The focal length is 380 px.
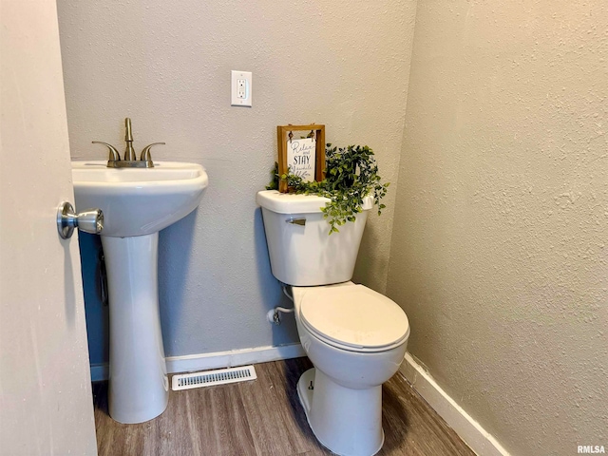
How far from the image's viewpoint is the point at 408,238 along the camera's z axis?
1.55 m

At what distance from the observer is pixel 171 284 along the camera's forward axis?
1.46 m

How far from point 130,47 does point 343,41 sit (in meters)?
0.74

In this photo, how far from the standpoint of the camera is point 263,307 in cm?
160

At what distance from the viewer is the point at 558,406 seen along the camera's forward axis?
0.96 metres

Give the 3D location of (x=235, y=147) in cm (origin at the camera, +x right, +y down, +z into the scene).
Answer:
(-25, -30, 139)

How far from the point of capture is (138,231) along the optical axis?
110cm

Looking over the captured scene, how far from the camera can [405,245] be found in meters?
1.57

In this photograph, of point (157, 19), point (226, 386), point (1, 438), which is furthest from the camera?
point (226, 386)

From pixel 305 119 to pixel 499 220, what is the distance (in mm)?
770

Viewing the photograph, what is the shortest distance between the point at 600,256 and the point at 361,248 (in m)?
0.92

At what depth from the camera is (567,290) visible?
920mm

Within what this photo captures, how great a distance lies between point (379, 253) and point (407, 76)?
2.44 ft

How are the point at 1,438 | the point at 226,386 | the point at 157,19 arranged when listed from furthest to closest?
the point at 226,386
the point at 157,19
the point at 1,438

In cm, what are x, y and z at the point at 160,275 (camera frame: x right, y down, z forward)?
(-55, 18, 144)

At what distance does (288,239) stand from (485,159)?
693 millimetres

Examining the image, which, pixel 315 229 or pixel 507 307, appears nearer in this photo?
pixel 507 307

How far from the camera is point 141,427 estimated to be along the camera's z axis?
126 cm

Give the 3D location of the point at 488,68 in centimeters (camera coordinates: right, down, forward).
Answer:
(55, -47, 112)

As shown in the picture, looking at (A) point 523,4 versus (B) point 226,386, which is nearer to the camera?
(A) point 523,4

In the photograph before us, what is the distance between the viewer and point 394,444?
1.23 meters

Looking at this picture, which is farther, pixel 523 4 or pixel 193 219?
pixel 193 219

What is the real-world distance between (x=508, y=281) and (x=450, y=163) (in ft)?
1.43
